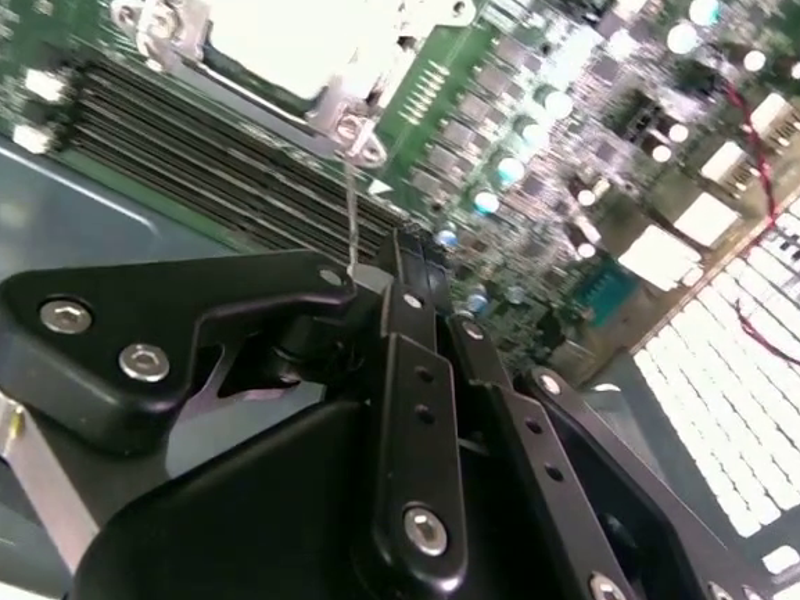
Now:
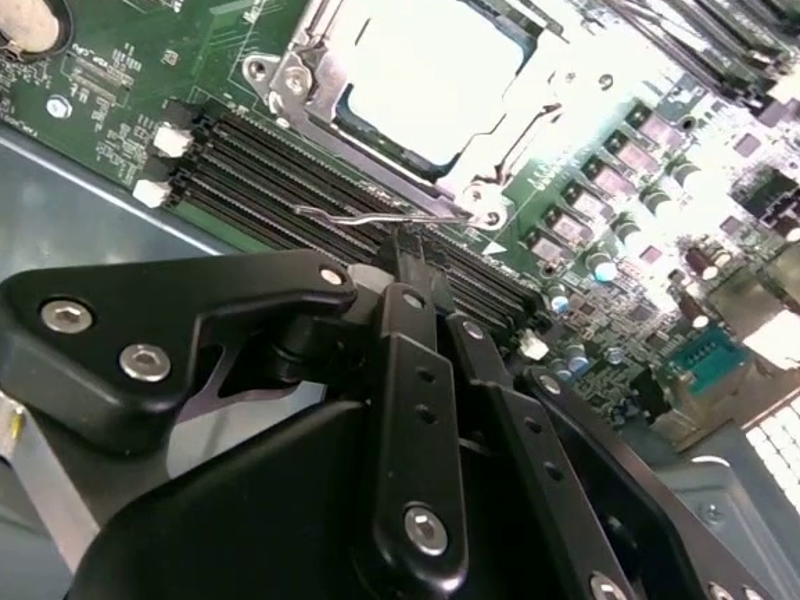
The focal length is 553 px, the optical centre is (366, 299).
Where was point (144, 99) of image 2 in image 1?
[25, 49]
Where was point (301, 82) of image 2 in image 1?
[167, 23]
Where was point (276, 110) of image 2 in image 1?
[148, 53]
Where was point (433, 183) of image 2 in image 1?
[306, 120]
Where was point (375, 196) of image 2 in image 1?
[256, 138]
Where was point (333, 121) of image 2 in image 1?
[202, 61]
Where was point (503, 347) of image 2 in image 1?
hidden
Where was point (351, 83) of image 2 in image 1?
[211, 20]
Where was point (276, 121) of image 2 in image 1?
[148, 64]
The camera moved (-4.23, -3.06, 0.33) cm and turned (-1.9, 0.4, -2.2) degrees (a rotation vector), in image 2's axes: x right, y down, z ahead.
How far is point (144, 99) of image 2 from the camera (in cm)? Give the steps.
Same point in image 1: (25, 49)
Lens distortion: small
Corrected for the turn = (25, 49) rotated by (1.9, -0.4, 2.2) degrees = (24, 12)
Shift in x = 24 - 144 = -120 px
Pixels from centre = 24 - 366 = -342 px
Depth = (focal length · move right - pixels from centre · move ahead) / shift = (553 · (-4.23) - (-342) · 0.33) / (-120) = (-2339.19 - (-112.86)) / (-120) = -2226.33 / (-120) = 18.6 cm
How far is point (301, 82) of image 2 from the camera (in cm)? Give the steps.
Same point in image 1: (167, 23)
Lens distortion: small
Corrected for the turn = (167, 23) rotated by (1.9, -0.4, 2.2) degrees = (170, -9)
Shift in x = 170 - 301 = -131 px
Pixels from centre = 170 - 366 = -196 px
Depth = (focal length · move right - pixels from centre · move ahead) / shift = (553 · (-4.23) - (-196) · 0.33) / (-131) = (-2339.19 - (-64.68)) / (-131) = -2274.51 / (-131) = 17.4 cm
